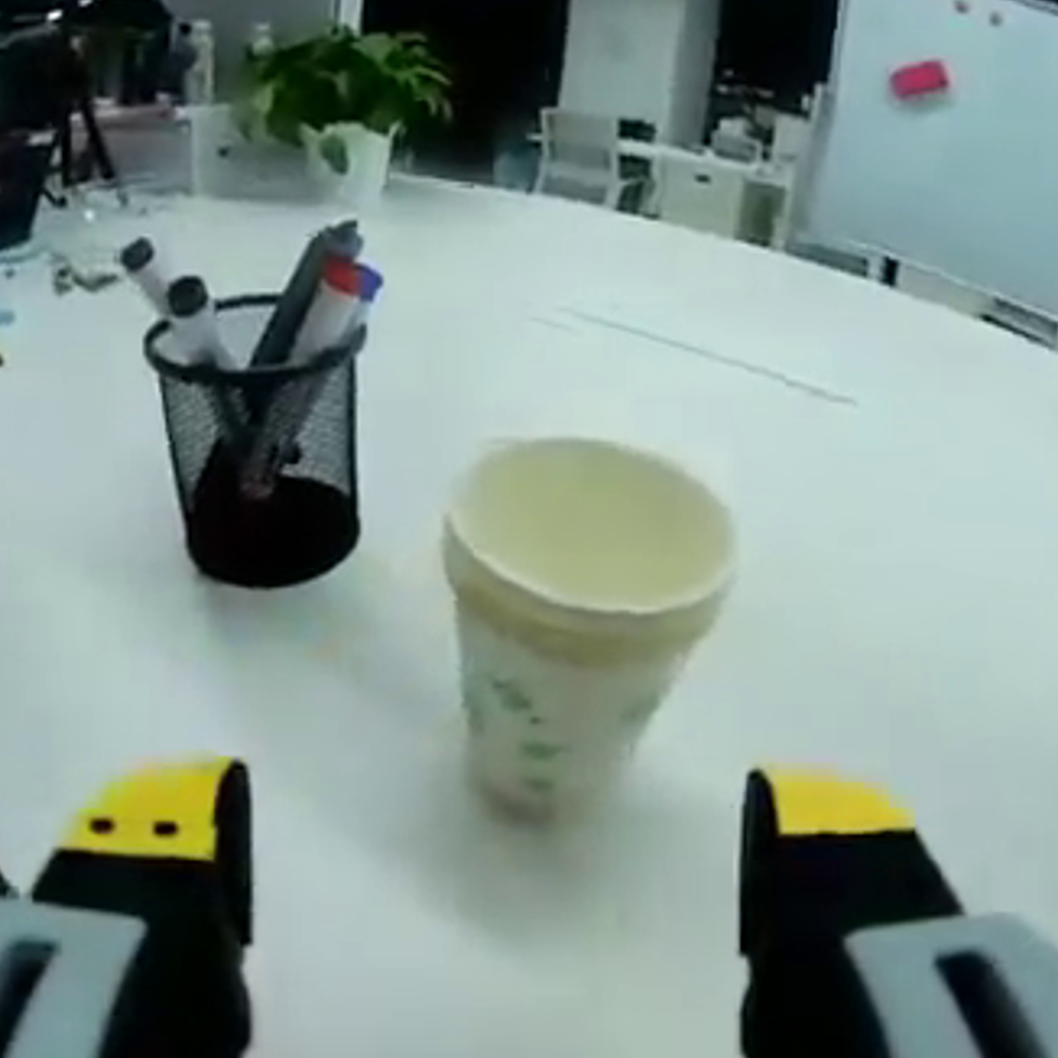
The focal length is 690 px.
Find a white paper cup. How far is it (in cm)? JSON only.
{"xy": [585, 543], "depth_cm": 15.9}
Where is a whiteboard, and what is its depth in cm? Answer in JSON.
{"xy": [1004, 183], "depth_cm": 93.3}
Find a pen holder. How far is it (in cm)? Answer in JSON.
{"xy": [261, 436], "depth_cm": 23.5}
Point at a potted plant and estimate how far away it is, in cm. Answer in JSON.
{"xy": [332, 95], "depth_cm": 93.9}
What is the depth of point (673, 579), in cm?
14.9
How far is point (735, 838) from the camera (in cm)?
18.2
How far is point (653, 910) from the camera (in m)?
0.160
